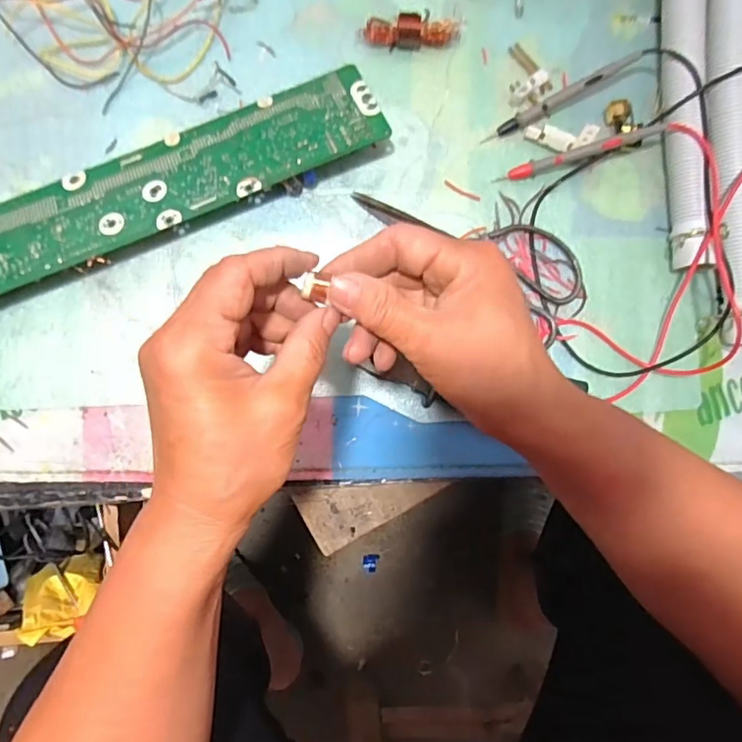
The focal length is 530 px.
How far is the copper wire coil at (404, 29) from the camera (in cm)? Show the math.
Edges: (362, 32), (459, 29)
True size: about 8.3 cm
Size in the image = sqrt((459 - 362)^2 + (32 - 29)^2) = 97 px
Distance = focal length * true size / size in the image = 530 * 8.3 / 97 = 45.4 cm
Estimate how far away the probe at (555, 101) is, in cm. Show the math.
Edges: (485, 141), (647, 50)
True size: about 15.6 cm
Size in the image = sqrt((647 - 485)^2 + (141 - 50)^2) = 186 px
Distance = focal length * true size / size in the image = 530 * 15.6 / 186 = 44.5 cm
